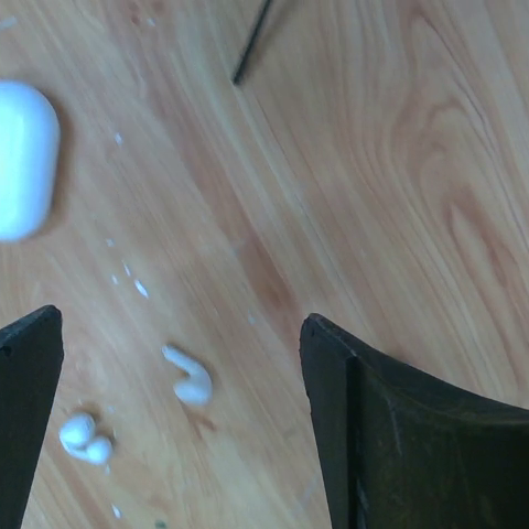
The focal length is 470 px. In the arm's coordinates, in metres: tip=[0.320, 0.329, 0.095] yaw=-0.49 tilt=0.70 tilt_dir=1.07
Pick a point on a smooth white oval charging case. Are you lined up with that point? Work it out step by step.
Smooth white oval charging case: pixel (10, 131)
Where the gripper would land, going straight down: (187, 271)
Offset right in the picture ≈ -0.070 m
Offset up in the picture ≈ 0.063 m
Picture right, in the arm's axes = (cos(yaw), sin(yaw)) = (cos(-0.49), sin(-0.49)) = (0.882, -0.471)
Picture up, in the arm's axes = (-sin(yaw), cos(yaw)) = (0.471, 0.882)
Move = offset right × picture right + offset up × picture up = -0.070 × (0.882, -0.471) + 0.063 × (0.471, 0.882) = (-0.032, 0.089) m
New position = tip + move = (0.320, 0.329) + (-0.032, 0.089) = (0.288, 0.418) m
Distance to move = √((-0.032)² + 0.089²) = 0.095 m
Lined up (within 0.02 m)? 0.095 ≥ 0.02, so no
